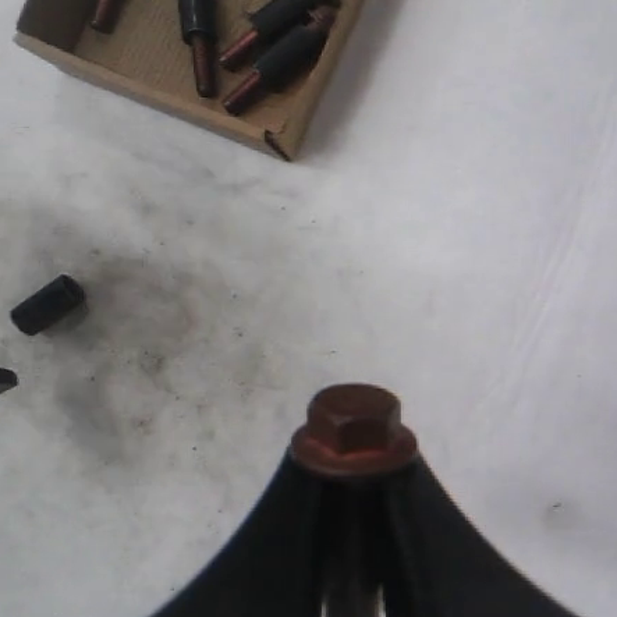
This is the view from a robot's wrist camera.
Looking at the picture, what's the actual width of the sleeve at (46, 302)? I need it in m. 0.019 m
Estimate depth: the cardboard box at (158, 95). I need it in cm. 33.8 cm
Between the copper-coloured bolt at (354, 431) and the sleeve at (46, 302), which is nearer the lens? The copper-coloured bolt
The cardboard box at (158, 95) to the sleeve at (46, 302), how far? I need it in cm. 12.2 cm
